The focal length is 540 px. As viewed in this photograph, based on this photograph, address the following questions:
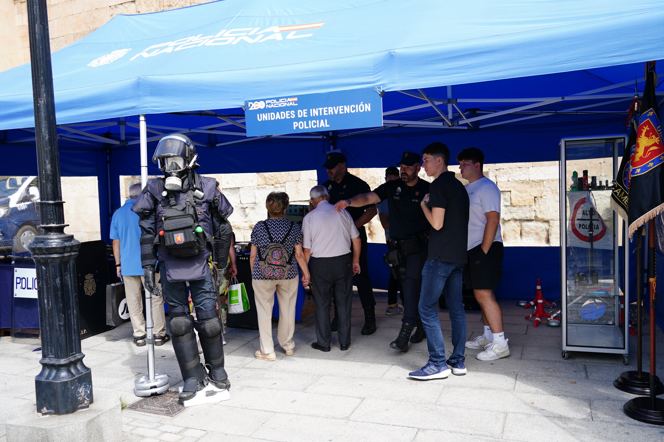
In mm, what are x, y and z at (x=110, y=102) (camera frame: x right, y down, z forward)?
(-1896, -1021, 4617)

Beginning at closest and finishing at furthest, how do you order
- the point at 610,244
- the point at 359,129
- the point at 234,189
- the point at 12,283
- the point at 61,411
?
the point at 61,411 < the point at 610,244 < the point at 12,283 < the point at 359,129 < the point at 234,189

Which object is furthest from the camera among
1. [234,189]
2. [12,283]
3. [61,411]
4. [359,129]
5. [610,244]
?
[234,189]

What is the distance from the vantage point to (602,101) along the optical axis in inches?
233

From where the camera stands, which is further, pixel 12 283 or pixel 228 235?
pixel 12 283

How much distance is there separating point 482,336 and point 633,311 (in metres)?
1.88

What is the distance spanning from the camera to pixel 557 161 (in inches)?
276

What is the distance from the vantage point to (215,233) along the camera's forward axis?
4.28 metres

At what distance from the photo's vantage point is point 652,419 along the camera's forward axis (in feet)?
11.4

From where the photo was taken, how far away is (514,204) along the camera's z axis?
8809 mm

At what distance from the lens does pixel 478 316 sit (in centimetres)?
671

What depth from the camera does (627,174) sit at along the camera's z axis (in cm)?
399

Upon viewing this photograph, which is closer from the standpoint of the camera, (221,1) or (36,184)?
(221,1)

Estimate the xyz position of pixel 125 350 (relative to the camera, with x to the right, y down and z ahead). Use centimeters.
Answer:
(-217, 136, 563)

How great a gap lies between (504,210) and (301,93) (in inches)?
222

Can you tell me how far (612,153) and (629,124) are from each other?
689 millimetres

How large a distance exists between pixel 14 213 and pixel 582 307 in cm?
850

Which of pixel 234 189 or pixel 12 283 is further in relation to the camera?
pixel 234 189

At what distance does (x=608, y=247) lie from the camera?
492 cm

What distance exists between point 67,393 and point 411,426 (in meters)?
2.17

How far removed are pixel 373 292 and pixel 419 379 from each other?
420 centimetres

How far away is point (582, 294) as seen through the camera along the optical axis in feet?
16.4

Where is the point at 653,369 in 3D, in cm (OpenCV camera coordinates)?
(215, 100, 357)
